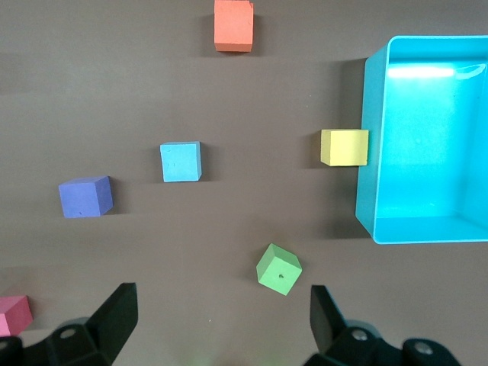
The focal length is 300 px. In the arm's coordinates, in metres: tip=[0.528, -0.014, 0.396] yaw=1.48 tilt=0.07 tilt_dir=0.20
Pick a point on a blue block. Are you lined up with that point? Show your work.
Blue block: at (85, 196)
Spot straight below the gripper: (233, 176)
Error right in the picture ≈ -0.251 m
Error up in the picture ≈ -0.021 m
Picture right, in the arm's axes = (cos(yaw), sin(yaw)) = (cos(1.48), sin(1.48)) = (0.091, 0.996)
Picture up, in the arm's axes = (-sin(yaw), cos(yaw)) = (-0.996, 0.091)
Move = error right × picture right + error up × picture up = -0.251 × (0.091, 0.996) + (-0.021) × (-0.996, 0.091) = (-0.002, -0.252) m
Goal = tip + move = (0.528, -0.014) + (-0.002, -0.252) = (0.526, -0.266) m
Distance to move = √((-0.002)² + (-0.252)²) = 0.252 m
Lined up (within 0.02 m)? 0.252 ≥ 0.02, so no
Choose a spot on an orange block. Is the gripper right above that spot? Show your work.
Orange block: at (234, 14)
Spot straight below the gripper: (233, 176)
Error right in the picture ≈ 0.007 m
Error up in the picture ≈ 0.259 m
Picture right, in the arm's axes = (cos(yaw), sin(yaw)) = (cos(1.48), sin(1.48)) = (0.091, 0.996)
Picture up, in the arm's axes = (-sin(yaw), cos(yaw)) = (-0.996, 0.091)
Move = error right × picture right + error up × picture up = 0.007 × (0.091, 0.996) + 0.259 × (-0.996, 0.091) = (-0.257, 0.031) m
Goal = tip + move = (0.528, -0.014) + (-0.257, 0.031) = (0.271, 0.017) m
Distance to move = √((-0.257)² + 0.031²) = 0.259 m
Lined up (within 0.02 m)? 0.259 ≥ 0.02, so no
